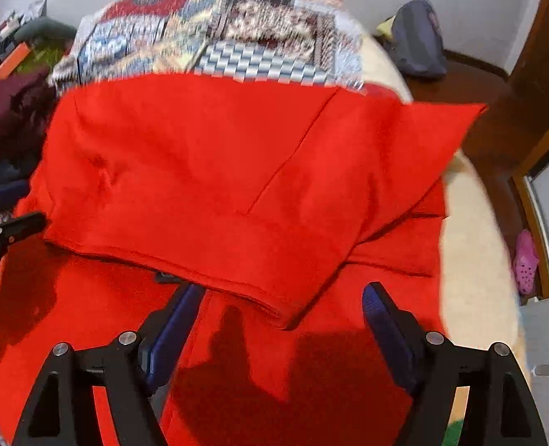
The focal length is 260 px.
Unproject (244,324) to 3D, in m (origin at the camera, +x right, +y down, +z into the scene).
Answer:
(-0.019, 0.062, 0.148)

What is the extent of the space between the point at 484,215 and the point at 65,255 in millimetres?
396

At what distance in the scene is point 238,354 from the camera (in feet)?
0.446

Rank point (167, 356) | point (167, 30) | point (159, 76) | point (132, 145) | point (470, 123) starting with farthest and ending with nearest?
point (167, 30)
point (159, 76)
point (132, 145)
point (470, 123)
point (167, 356)

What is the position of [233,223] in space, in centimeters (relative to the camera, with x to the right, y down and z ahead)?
(-2.9, 0.0, 17.9)

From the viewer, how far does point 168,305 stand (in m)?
0.088

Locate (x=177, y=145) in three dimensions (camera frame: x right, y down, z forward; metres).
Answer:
(-0.089, -0.071, 0.214)

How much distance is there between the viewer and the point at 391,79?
14.53 inches

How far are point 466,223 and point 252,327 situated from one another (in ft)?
0.674

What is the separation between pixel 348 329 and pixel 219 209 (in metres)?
0.123

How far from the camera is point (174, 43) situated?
31.4cm

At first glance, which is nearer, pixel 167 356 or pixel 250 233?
pixel 167 356

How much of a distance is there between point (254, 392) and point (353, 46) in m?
0.507

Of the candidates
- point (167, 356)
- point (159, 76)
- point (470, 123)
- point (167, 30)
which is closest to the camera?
point (167, 356)

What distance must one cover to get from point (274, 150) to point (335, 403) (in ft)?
0.609

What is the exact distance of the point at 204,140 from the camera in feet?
0.700

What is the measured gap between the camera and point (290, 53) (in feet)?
1.217

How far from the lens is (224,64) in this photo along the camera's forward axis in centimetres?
29.9

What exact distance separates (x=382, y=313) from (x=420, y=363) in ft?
0.094

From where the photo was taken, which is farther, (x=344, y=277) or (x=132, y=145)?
(x=132, y=145)

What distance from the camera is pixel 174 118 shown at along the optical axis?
8.96 inches

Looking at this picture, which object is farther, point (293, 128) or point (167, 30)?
point (167, 30)

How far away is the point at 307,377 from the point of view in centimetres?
12.8
